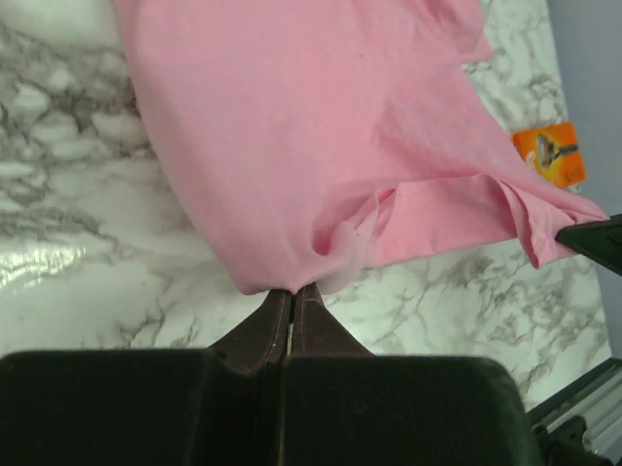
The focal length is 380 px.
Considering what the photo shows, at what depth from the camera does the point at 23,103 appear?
0.818 ft

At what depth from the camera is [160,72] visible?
0.865 ft

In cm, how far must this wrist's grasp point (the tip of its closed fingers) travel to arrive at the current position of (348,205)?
19.4

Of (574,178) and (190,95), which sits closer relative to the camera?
(190,95)

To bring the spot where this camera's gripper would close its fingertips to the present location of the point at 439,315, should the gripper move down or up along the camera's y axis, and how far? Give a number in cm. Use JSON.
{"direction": "down", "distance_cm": 7.0}

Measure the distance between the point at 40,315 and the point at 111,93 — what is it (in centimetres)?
16.3

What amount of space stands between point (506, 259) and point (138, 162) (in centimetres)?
46.7

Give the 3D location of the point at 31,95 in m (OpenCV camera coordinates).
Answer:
(-0.189, -0.095, 0.252)

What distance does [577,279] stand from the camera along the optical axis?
62.0 cm

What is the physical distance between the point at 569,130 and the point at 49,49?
0.694 metres

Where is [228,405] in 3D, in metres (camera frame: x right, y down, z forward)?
(-0.011, 0.021, 0.047)

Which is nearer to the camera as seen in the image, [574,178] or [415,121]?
[415,121]

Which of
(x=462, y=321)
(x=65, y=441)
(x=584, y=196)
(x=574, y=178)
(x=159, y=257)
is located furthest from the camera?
(x=584, y=196)

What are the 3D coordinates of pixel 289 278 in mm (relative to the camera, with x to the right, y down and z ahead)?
(-9, 14, 134)

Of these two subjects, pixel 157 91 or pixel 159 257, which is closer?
pixel 157 91

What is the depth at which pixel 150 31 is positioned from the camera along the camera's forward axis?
10.74 inches

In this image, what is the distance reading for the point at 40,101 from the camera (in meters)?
0.254

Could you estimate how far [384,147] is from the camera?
38.2 cm

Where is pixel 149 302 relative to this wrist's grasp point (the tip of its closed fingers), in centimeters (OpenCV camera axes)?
(-11.3, 2.8, 12.6)

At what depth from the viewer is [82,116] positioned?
26.7 centimetres

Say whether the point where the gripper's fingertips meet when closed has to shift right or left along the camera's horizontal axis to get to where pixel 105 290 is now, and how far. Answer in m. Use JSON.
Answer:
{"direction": "left", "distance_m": 0.138}

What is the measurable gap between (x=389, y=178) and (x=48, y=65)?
28.7 centimetres

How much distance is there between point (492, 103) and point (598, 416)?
51.9cm

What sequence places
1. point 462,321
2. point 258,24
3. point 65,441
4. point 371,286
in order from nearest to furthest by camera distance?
point 65,441 < point 258,24 < point 371,286 < point 462,321

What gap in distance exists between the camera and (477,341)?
1.525ft

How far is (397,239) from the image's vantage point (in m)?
0.341

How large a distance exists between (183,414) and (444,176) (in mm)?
373
